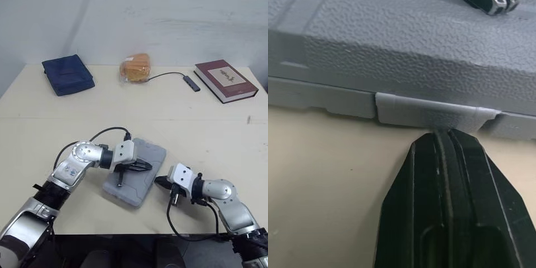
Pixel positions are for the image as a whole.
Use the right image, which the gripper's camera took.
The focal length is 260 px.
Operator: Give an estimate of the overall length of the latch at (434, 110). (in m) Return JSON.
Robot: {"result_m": 0.035}
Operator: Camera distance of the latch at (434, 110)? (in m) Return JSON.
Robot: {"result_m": 0.080}
